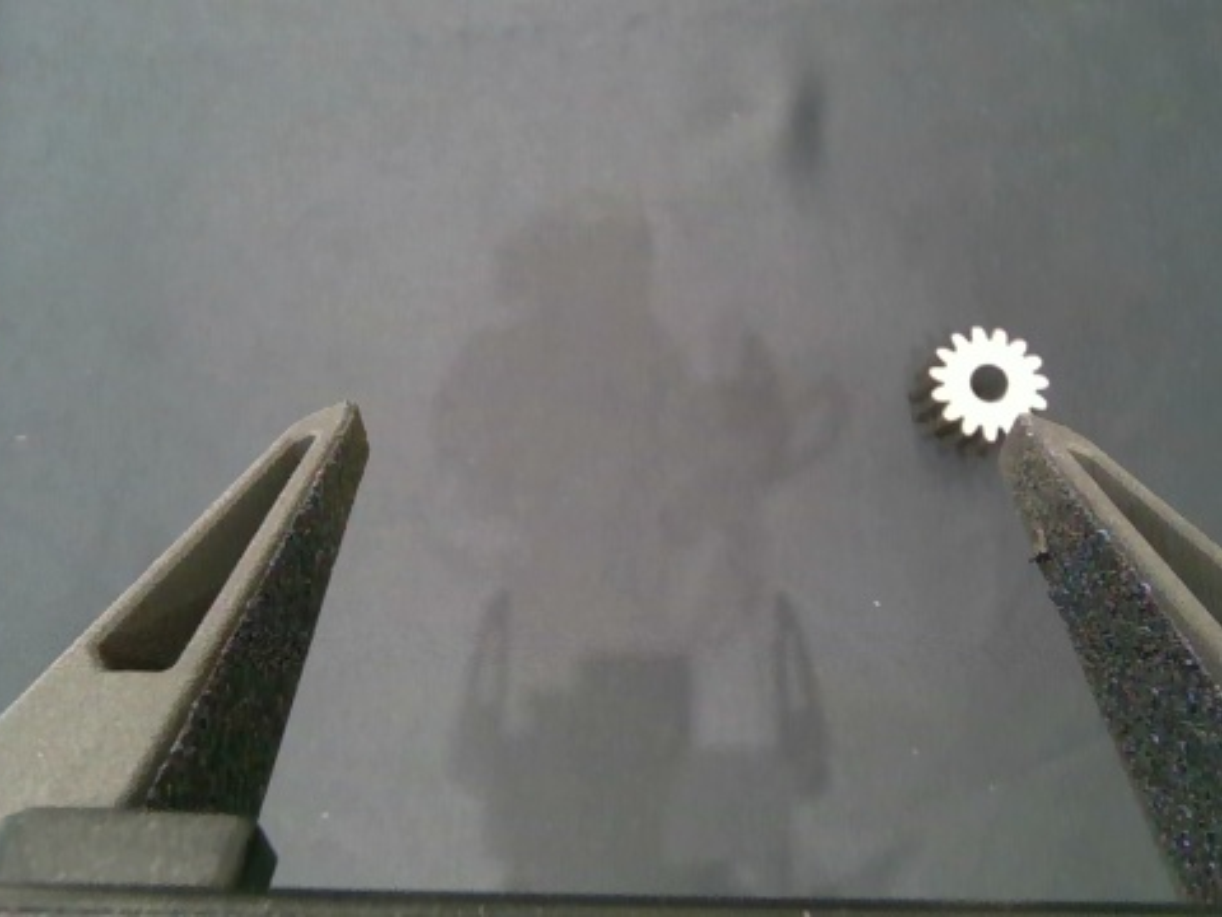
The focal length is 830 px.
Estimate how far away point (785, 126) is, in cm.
34.7
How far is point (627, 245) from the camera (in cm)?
33.6
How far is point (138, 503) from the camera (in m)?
0.314
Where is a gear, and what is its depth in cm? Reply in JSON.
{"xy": [981, 385], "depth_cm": 30.9}
